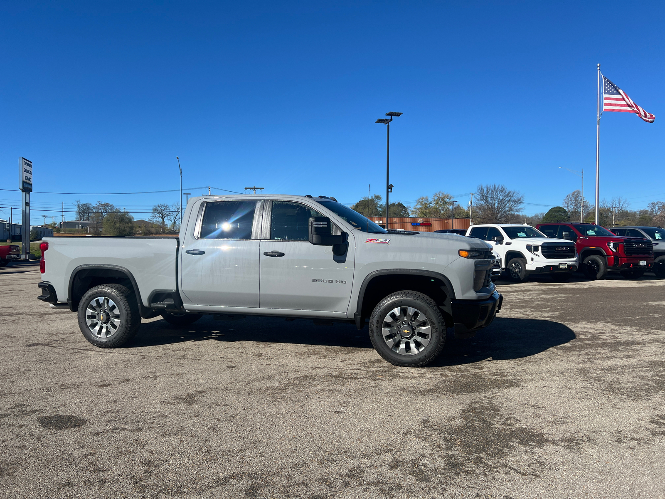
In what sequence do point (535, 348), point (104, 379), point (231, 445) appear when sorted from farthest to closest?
point (535, 348), point (104, 379), point (231, 445)

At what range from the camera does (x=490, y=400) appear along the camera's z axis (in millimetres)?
4160

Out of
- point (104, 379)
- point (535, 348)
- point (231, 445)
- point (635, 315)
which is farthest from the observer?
point (635, 315)

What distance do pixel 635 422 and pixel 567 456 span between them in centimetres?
100

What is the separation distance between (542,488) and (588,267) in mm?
14448

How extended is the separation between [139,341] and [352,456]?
4384 millimetres

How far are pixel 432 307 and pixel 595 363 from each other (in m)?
2.15

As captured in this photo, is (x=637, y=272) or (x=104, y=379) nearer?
(x=104, y=379)

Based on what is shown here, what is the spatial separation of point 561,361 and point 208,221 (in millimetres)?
4639

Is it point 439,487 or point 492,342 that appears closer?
point 439,487

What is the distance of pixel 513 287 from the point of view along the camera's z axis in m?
13.2

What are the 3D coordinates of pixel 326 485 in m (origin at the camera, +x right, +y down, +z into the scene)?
(-0.04, 1.44, 2.79)

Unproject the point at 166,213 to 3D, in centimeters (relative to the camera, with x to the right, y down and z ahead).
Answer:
(-2666, -572, 7331)

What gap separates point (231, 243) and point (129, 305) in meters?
1.62

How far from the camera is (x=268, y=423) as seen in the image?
12.0 ft

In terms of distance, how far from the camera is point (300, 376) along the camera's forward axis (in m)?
4.84

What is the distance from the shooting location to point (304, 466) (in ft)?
9.85

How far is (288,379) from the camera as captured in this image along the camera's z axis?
15.6 feet

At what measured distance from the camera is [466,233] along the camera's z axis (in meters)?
16.6

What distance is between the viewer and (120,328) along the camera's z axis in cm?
589

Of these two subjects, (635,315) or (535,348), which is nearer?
(535,348)

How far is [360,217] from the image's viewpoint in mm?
5984

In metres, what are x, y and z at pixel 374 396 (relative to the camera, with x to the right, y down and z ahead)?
(0.39, 1.37, 4.25)
